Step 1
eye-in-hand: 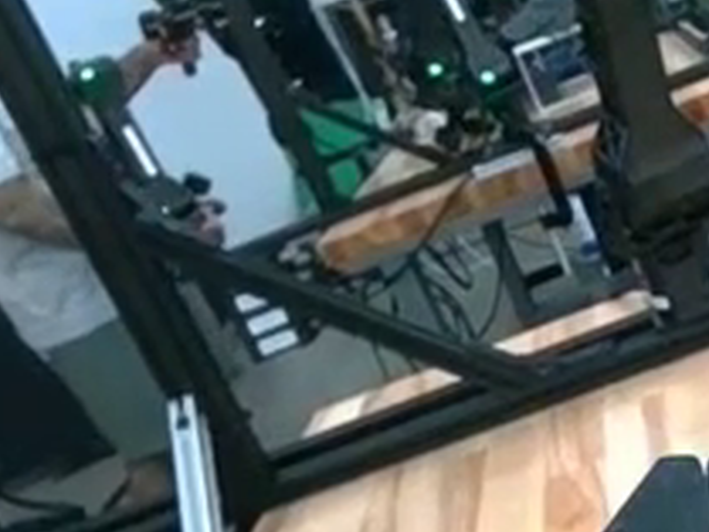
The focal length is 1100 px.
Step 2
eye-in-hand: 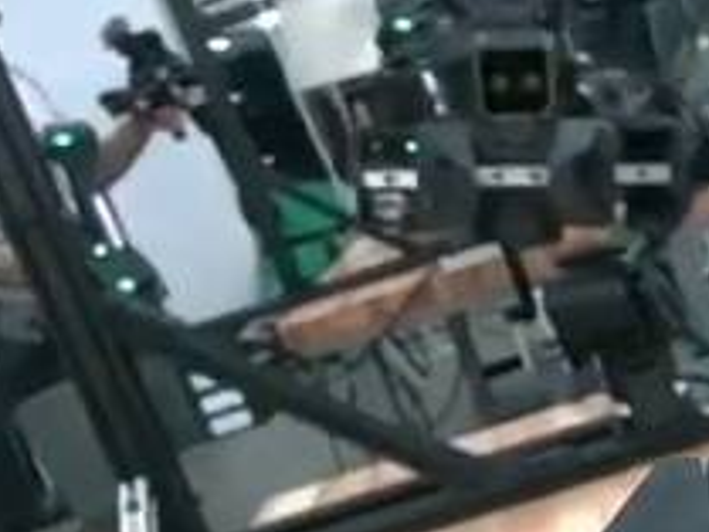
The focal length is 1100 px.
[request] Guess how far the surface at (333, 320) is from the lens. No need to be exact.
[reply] Around 195 cm.
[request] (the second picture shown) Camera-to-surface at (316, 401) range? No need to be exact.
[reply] Around 85 cm.
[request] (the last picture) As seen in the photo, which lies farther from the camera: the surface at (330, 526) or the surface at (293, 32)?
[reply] The surface at (293, 32).
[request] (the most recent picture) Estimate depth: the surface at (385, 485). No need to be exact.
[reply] Around 89 cm.
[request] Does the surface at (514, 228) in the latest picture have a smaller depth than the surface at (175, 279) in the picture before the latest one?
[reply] Yes.
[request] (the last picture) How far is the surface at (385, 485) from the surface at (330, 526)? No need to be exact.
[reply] Around 5 cm.
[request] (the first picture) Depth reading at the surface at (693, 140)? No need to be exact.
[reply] Around 74 cm.
